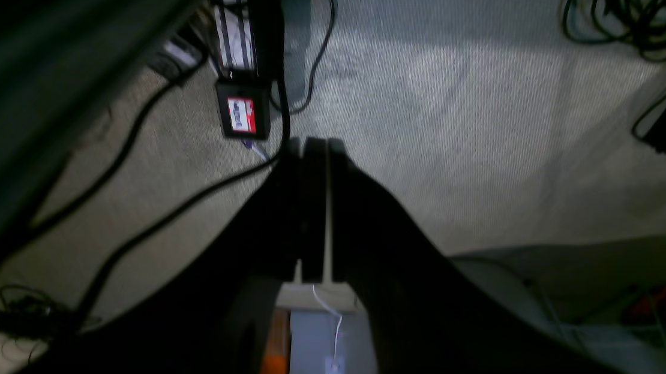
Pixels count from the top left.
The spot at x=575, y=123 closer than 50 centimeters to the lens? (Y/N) N
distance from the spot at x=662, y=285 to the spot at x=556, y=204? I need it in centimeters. 90.9 centimeters
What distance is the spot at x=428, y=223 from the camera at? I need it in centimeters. 107.0 centimeters
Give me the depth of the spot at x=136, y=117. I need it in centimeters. 75.9 centimeters
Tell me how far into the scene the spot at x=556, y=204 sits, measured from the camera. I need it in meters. 1.027 meters
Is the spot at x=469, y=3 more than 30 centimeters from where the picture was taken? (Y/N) Y
